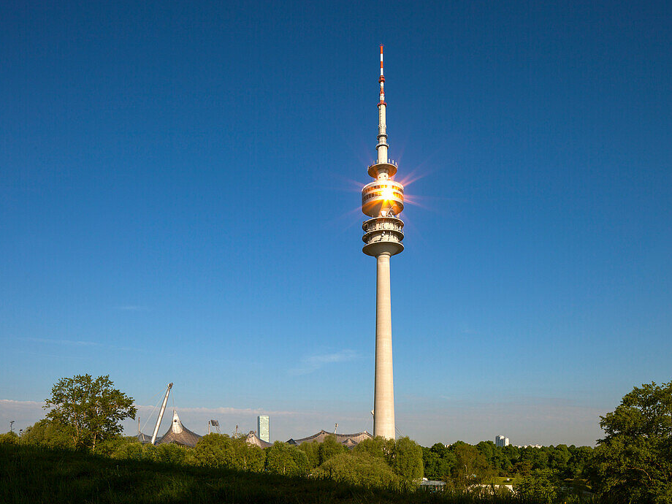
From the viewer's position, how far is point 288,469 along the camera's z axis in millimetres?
13170

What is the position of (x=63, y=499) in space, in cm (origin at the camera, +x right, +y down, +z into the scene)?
(-501, 456, 919)

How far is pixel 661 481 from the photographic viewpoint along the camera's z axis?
1541 inches

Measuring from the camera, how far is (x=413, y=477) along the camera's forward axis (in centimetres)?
6673

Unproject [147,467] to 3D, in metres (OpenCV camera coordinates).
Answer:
(-4.77, 5.44, 12.63)

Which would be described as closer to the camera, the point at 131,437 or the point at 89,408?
the point at 89,408

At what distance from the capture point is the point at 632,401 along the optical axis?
1812 inches

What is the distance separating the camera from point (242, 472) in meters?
12.1

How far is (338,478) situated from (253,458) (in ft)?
191

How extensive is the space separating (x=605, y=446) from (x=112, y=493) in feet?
143

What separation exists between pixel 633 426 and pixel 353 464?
27852 millimetres

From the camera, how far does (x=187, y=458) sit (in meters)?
55.9

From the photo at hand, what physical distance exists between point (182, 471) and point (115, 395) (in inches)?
1759

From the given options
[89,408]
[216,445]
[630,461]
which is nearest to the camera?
[630,461]

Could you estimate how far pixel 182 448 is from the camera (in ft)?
210

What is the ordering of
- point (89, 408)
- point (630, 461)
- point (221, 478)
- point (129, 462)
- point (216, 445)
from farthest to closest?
point (216, 445) → point (89, 408) → point (630, 461) → point (129, 462) → point (221, 478)

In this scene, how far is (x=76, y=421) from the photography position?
166 feet

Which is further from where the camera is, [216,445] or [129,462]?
[216,445]

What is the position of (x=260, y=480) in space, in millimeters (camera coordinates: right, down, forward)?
(-1607, 4830, 10628)

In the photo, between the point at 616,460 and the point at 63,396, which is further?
the point at 63,396

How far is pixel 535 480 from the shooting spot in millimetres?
44429

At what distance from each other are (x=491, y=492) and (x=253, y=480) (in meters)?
4.80

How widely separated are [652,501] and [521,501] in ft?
126
